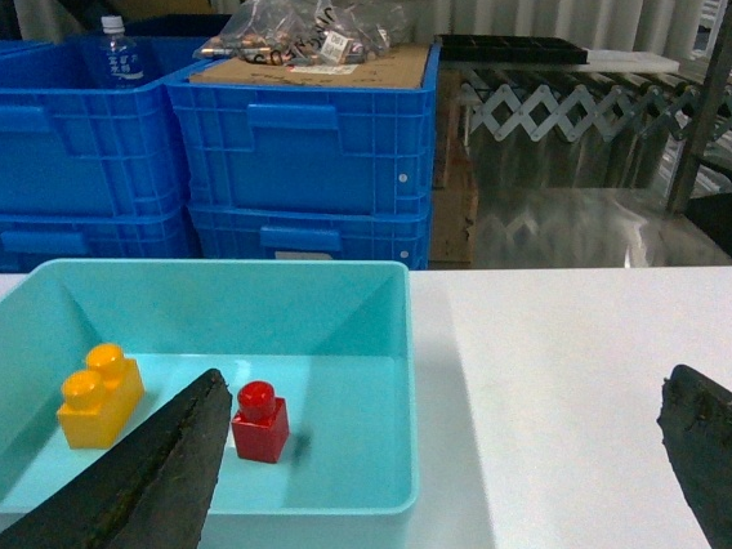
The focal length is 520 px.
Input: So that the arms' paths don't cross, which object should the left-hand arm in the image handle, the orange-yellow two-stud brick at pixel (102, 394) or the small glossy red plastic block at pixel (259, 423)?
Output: the orange-yellow two-stud brick
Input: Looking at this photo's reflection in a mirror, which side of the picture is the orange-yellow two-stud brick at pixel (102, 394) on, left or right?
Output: right
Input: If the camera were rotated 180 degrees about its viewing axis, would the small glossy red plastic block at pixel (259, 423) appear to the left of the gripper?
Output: no
